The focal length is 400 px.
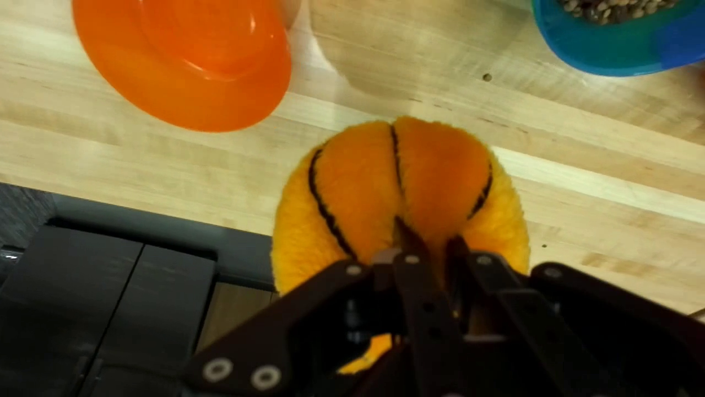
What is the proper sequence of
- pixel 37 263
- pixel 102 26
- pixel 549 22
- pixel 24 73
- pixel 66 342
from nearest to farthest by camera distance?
1. pixel 549 22
2. pixel 102 26
3. pixel 24 73
4. pixel 66 342
5. pixel 37 263

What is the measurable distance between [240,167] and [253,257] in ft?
6.922

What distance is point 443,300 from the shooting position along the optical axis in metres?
0.099

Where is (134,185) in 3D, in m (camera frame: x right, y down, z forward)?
(-0.218, -0.014, 0.402)

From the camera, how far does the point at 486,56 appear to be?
0.899 ft

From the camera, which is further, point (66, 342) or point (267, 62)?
point (66, 342)

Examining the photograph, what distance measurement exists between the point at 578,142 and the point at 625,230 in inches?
5.90

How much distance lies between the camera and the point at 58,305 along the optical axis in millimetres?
2059

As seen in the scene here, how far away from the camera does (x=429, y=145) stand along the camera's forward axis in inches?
6.95

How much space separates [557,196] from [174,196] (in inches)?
14.70

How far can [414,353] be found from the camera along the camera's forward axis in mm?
79

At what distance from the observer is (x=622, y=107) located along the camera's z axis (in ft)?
0.982

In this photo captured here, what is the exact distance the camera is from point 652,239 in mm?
422

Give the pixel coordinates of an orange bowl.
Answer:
(220, 94)

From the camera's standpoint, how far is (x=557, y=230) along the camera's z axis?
419 mm

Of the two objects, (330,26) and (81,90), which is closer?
(330,26)

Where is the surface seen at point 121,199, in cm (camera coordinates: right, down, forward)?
(-24.1, 0.0, 42.1)

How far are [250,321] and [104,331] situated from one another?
7.923 feet
